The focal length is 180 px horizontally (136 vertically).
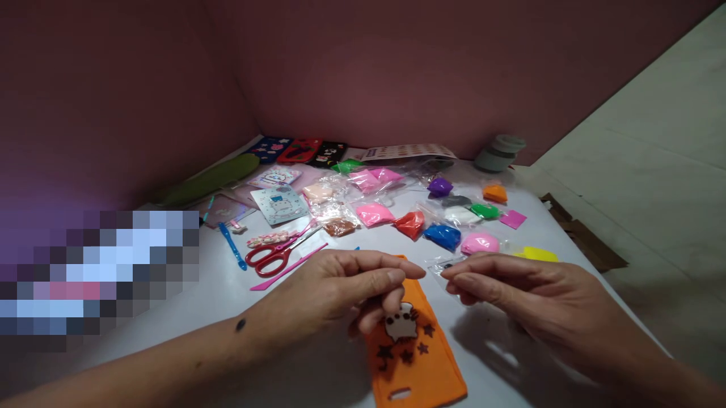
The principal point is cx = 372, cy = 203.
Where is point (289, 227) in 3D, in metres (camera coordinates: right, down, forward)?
(-0.124, 0.048, 0.269)

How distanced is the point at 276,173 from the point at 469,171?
0.444m

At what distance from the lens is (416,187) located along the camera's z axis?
1.263ft

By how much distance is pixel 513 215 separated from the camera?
13.42 inches

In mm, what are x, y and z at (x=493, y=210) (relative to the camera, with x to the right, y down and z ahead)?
(227, 17, 338)

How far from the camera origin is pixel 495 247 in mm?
248

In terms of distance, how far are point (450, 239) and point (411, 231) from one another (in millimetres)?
59

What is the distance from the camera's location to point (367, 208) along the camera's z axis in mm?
314

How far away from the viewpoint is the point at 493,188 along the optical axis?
370 millimetres

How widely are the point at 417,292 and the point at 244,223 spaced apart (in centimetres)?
26.7

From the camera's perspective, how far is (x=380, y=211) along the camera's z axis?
30.8cm

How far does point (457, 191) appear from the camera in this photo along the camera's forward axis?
38.4 centimetres

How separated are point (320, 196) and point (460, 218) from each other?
9.75 inches

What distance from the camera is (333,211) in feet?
0.970

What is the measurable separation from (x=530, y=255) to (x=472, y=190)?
0.188 meters

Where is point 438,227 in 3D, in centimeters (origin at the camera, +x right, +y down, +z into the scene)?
(10.4, 5.1, 28.4)

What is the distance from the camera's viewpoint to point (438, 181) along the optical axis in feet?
1.183
